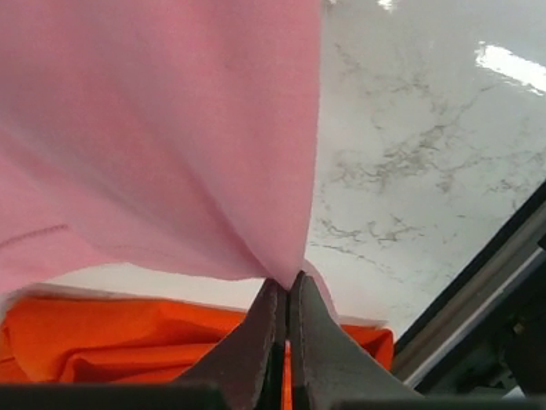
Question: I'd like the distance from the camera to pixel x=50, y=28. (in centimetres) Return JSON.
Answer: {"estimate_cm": 17.0}

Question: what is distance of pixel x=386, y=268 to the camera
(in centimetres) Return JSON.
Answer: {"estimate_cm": 27.9}

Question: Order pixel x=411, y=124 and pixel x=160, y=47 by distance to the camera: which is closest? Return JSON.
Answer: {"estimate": "pixel x=160, y=47"}

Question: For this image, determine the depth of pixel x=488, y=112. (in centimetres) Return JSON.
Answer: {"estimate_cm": 22.3}

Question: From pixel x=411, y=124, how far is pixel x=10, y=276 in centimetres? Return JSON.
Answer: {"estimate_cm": 17.9}

